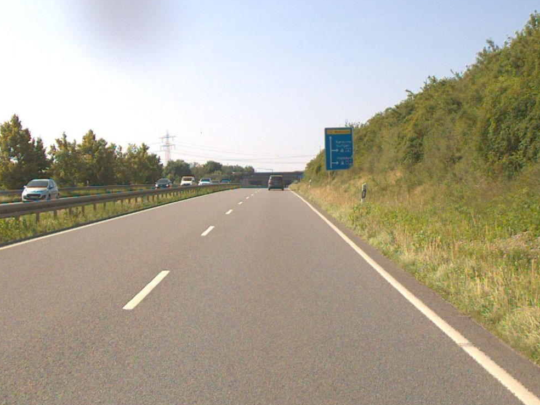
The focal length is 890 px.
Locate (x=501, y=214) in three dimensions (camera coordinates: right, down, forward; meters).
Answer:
(5.69, 0.27, 21.71)

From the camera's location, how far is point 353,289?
1215 centimetres

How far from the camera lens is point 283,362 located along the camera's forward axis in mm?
7270

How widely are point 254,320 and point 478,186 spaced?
1995 centimetres

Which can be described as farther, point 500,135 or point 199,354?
point 500,135

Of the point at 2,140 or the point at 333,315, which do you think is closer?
the point at 333,315

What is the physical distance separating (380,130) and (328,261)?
1822 inches

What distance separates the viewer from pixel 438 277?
41.4 ft

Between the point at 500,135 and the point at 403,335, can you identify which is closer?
the point at 403,335

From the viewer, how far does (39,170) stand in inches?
3036

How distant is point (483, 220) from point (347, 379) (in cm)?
1552

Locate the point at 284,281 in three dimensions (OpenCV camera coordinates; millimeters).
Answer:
(203, 1082, 12765)

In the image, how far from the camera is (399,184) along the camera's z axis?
43.2 metres

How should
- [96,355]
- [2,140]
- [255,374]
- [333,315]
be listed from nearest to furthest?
[255,374] < [96,355] < [333,315] < [2,140]

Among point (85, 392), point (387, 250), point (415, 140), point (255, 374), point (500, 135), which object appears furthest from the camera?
point (415, 140)

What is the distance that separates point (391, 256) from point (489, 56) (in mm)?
20968

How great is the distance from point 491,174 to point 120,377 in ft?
68.9

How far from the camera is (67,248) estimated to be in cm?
1818

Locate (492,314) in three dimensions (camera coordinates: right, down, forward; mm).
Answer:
(2386, 1149, 9496)

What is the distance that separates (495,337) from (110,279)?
20.4 feet

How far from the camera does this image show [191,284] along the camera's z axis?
1230 centimetres

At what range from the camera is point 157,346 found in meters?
7.96

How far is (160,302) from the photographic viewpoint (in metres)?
10.5
